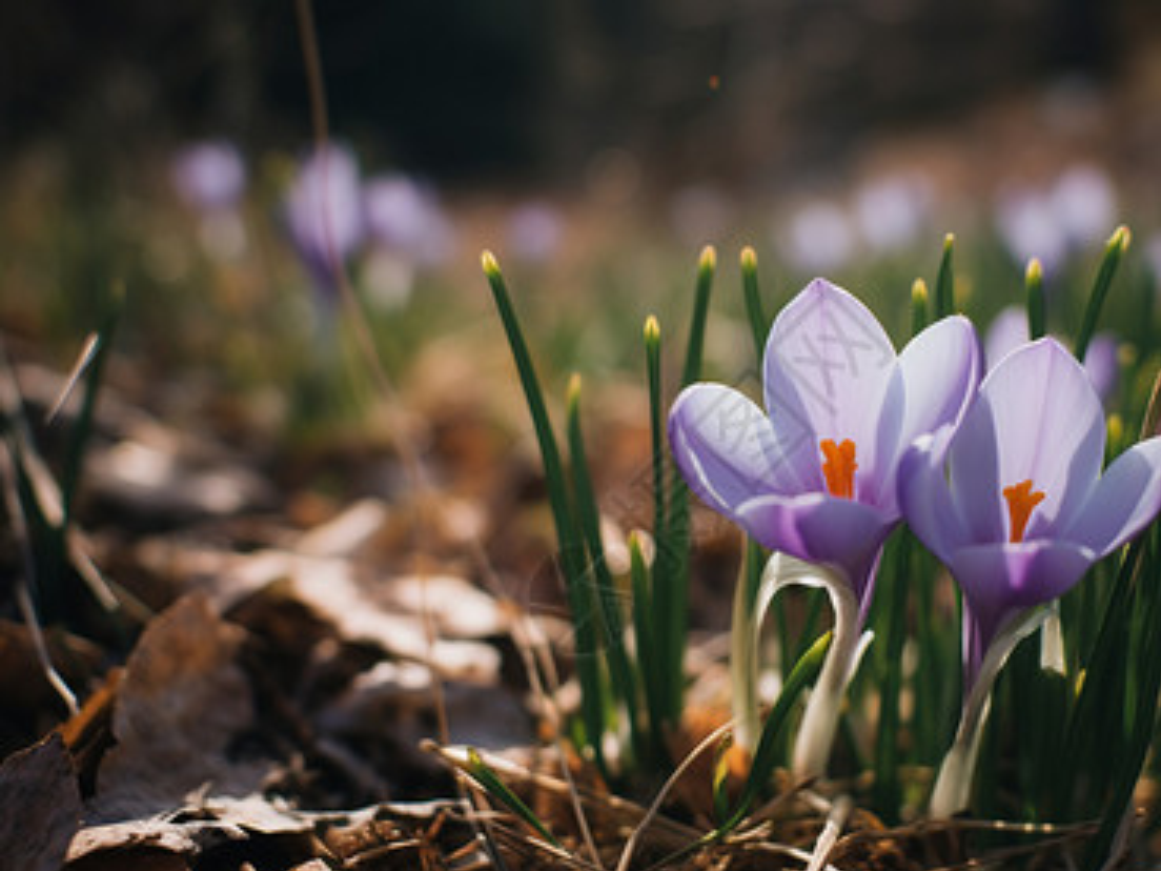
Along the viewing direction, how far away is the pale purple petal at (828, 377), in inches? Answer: 8.8 in
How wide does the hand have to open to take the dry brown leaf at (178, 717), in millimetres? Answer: 48 mm
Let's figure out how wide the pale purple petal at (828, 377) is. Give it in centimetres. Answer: 2.3 cm
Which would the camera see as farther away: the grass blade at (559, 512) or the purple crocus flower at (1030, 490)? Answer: The grass blade
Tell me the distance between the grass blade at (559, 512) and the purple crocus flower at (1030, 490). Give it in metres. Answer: 0.094 m
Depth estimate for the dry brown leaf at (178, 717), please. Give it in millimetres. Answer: 280 mm
